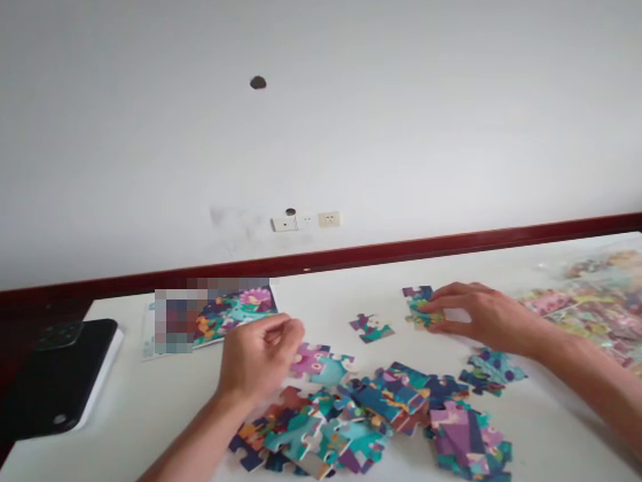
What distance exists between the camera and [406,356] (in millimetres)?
398

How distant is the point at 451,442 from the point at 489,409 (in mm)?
68

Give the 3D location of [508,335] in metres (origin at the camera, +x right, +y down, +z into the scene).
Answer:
(0.190, 0.126, 0.337)

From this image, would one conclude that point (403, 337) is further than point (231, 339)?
Yes

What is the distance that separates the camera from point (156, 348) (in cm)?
46.1

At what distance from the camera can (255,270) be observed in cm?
148.9

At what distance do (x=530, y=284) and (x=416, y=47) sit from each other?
118.0 cm

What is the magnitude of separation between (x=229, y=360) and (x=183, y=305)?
0.14 metres

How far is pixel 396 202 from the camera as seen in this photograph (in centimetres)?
146.3

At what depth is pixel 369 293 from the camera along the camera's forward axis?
50.9cm

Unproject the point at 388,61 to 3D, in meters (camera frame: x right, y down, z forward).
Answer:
(0.231, -0.778, 1.225)

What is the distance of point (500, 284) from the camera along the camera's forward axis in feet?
1.59

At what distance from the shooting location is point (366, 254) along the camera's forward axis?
1.51 metres

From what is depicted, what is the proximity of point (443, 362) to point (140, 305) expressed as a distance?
429 millimetres

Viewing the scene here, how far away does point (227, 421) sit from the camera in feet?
1.03

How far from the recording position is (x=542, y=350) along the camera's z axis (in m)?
0.32

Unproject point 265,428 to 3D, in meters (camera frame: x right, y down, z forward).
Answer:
(-0.053, 0.243, 0.335)

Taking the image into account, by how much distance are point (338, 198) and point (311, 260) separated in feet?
1.16

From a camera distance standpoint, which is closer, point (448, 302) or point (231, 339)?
point (231, 339)

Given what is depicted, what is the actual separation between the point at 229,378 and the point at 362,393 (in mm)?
136
